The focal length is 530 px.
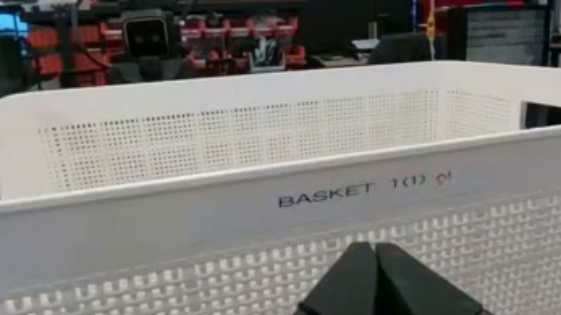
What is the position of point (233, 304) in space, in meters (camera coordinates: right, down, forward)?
(-0.015, 0.048, 0.169)

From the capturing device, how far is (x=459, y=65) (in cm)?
44.7

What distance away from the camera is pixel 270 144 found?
0.432 metres

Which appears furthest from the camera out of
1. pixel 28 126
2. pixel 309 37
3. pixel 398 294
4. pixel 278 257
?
pixel 309 37

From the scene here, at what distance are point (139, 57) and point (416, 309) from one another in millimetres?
552

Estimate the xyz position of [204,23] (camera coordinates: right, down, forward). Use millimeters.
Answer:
(-289, -518, 2062)

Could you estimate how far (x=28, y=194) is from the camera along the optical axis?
1.133ft

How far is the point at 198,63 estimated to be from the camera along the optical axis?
6.864 ft

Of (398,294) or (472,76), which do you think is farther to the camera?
(472,76)

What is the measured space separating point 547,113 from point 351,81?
6.13 inches

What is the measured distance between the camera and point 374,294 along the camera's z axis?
7.8cm

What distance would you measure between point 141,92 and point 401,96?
0.706ft

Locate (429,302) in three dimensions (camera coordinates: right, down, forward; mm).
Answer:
(21, 21, 72)

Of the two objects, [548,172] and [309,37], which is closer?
[548,172]

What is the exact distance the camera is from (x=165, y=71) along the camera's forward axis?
0.550m

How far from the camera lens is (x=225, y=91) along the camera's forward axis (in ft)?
1.369

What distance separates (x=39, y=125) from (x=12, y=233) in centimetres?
26.1

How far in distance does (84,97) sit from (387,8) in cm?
371.1

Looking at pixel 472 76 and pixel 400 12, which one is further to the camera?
pixel 400 12

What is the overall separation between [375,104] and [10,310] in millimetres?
347

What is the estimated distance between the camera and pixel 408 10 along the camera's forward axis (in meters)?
3.876

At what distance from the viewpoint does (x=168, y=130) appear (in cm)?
41.0

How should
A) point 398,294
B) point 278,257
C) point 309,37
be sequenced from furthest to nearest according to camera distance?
point 309,37
point 278,257
point 398,294
